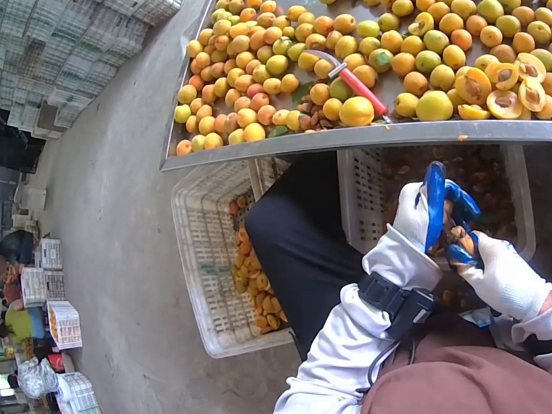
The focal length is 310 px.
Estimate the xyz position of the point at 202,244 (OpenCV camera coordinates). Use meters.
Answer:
(-0.239, 0.114, 0.980)

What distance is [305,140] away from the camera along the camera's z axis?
1.508ft

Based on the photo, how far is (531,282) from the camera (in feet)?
0.806

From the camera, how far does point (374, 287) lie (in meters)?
0.357

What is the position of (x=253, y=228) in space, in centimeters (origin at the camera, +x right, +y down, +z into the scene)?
(-3.6, 3.4, 50.3)

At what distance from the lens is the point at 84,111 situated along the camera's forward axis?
2.693m

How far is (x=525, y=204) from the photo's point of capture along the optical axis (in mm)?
398

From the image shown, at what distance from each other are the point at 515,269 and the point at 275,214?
354 millimetres

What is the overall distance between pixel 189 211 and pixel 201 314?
1.064 feet

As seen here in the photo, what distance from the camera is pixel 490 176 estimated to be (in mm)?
568

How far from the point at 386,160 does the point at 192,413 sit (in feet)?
4.596

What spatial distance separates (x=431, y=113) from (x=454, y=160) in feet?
1.280

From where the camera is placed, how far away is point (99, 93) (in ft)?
8.133

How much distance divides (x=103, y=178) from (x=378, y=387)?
7.543 ft

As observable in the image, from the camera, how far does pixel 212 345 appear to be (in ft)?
2.697

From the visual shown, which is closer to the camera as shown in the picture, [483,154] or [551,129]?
[551,129]

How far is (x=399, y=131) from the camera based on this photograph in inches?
14.74

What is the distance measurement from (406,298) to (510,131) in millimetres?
244

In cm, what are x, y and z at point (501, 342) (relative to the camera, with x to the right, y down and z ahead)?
(26.7, 17.1, 28.4)
